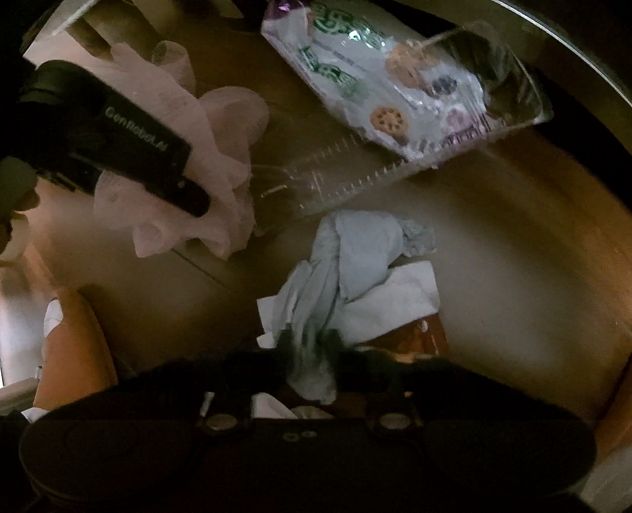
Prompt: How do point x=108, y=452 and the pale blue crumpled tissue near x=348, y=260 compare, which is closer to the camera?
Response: point x=108, y=452

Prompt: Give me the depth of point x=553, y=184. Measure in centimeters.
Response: 16.4 cm

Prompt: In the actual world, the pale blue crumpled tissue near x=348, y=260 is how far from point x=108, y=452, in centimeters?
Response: 14.9 cm

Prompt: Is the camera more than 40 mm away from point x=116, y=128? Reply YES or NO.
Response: YES

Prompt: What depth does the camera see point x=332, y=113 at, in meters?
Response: 0.175 m

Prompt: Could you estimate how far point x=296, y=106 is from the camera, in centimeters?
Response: 20.3 cm

